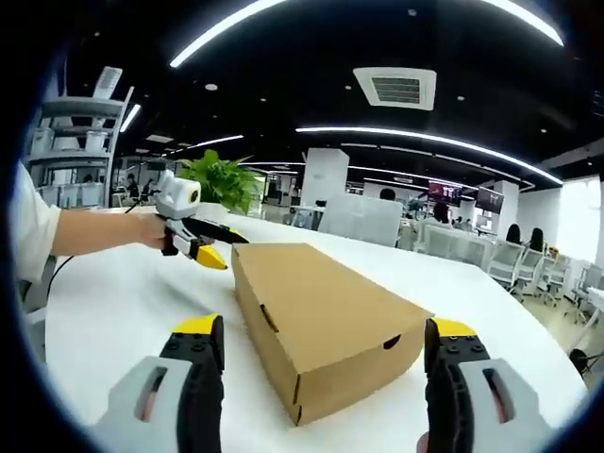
further back: the surface at (x=276, y=280) or the surface at (x=324, y=170): surface at (x=324, y=170)
depth at the surface at (x=428, y=106) (metres): 2.0
the surface at (x=201, y=146) depth estimate (metres): 4.7
the surface at (x=437, y=118) z distance from camera (metres): 2.4
the surface at (x=323, y=255) depth estimate (metres): 0.4
d(the surface at (x=201, y=146), the surface at (x=437, y=118)) (metres): 5.9
